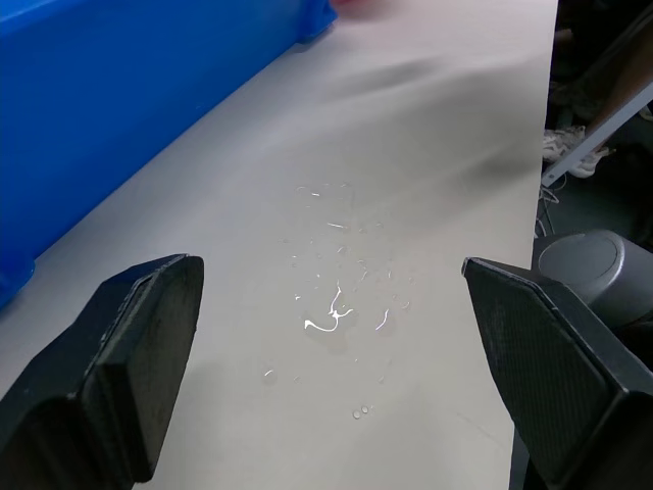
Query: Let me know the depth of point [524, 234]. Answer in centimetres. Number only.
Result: 19
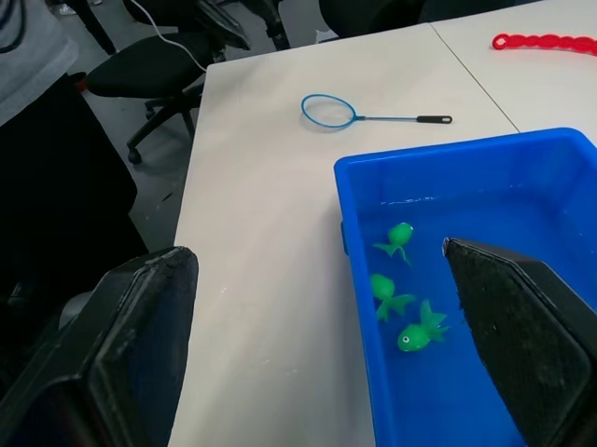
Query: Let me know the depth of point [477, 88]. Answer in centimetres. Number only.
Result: 47
